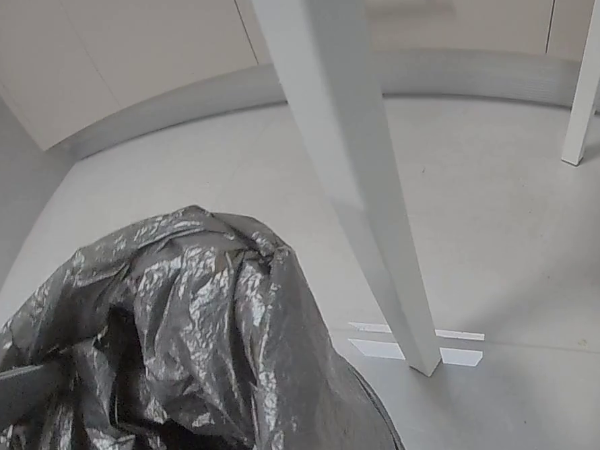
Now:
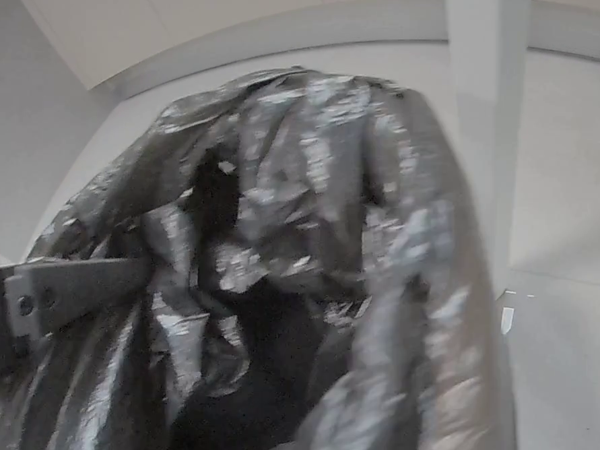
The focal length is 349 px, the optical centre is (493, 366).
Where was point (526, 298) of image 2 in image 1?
[464, 367]
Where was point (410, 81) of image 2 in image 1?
hidden
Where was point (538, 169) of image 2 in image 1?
[472, 227]
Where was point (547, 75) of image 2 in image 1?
[482, 124]
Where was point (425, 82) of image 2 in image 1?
hidden
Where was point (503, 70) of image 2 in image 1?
[371, 180]
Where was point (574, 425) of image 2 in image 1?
out of view
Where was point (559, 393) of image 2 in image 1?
out of view
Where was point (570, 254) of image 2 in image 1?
[506, 316]
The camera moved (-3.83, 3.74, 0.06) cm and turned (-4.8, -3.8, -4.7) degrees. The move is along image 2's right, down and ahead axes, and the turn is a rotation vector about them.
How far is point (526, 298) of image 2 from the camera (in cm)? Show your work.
In image 1: (464, 367)
Lens distortion: small
With the camera's turn undone = (464, 367) rotated by (4.8, 3.8, 4.7) degrees = (488, 336)
Parallax in x = 488 − 526 = -38 px
Pixels from centre = 488 − 493 = -5 px
Depth = (focal length × move right − pixels from centre × move ahead) / parallax = (349 × (-3.83) − (-5) × 0.06) / (-38) = (-1336.67 − (-0.3)) / (-38) = -1336.37 / (-38) = 35.2 cm
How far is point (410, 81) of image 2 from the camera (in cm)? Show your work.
In image 1: hidden, so can't triangulate
Estimated depth ≈ 44.5 cm
